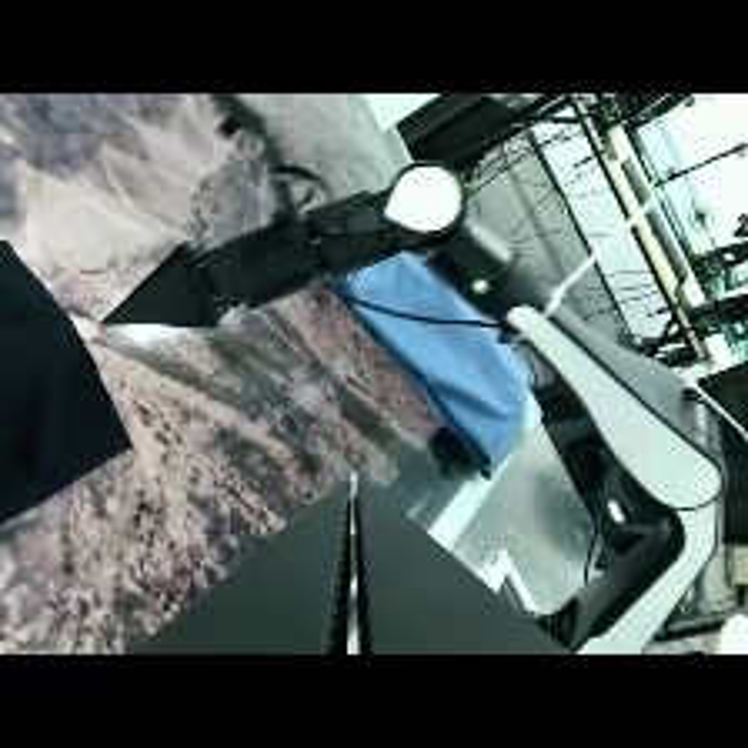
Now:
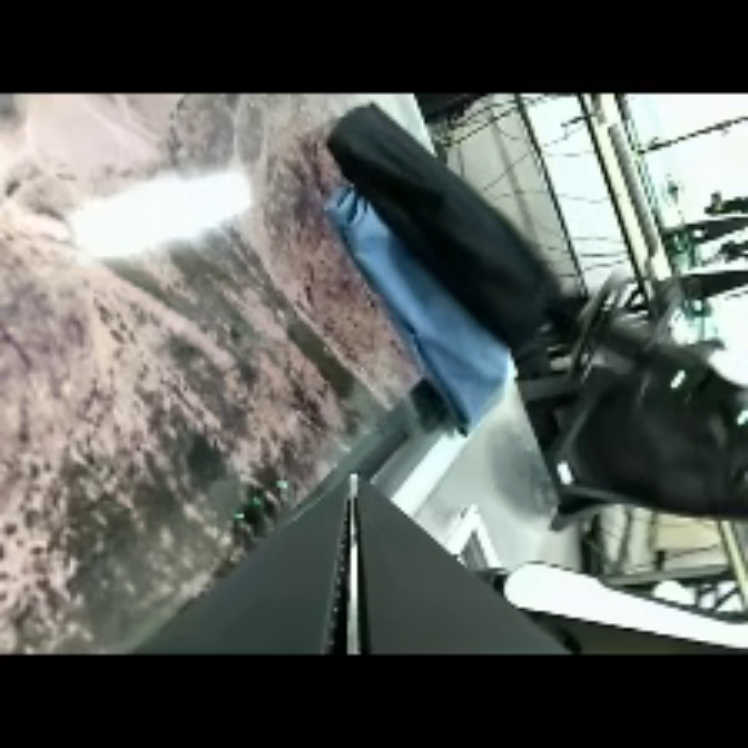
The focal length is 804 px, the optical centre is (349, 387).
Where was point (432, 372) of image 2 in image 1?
[448, 417]
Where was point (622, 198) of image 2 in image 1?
[643, 229]
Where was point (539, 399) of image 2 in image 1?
[577, 438]
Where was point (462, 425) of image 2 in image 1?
[485, 468]
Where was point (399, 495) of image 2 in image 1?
hidden
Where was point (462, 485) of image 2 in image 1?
[491, 530]
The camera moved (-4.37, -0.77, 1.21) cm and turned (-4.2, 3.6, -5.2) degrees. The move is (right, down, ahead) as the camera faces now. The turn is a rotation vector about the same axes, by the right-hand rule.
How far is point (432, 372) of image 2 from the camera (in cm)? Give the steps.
In image 1: (448, 417)
Lens distortion: small
With the camera's turn undone = (448, 417) rotated by (4.2, -3.6, 5.2) degrees = (397, 365)
Parallax in x = 397 - 432 = -35 px
Pixels from centre = 397 - 349 = 48 px
Depth = (focal length * move right - pixels from centre * move ahead) / parallax = (804 * (-4.37) - 48 * 1.21) / (-35) = (-3513.48 - 58.08) / (-35) = -3571.56 / (-35) = 102.0 cm
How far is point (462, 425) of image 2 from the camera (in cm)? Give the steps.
In image 1: (485, 468)
Lens distortion: small
With the camera's turn undone = (485, 468) rotated by (4.2, -3.6, 5.2) degrees = (428, 418)
Parallax in x = 428 - 462 = -34 px
Pixels from centre = 428 - 349 = 79 px
Depth = (focal length * move right - pixels from centre * move ahead) / parallax = (804 * (-4.37) - 79 * 1.21) / (-34) = (-3513.48 - 95.59) / (-34) = -3609.07 / (-34) = 106.1 cm
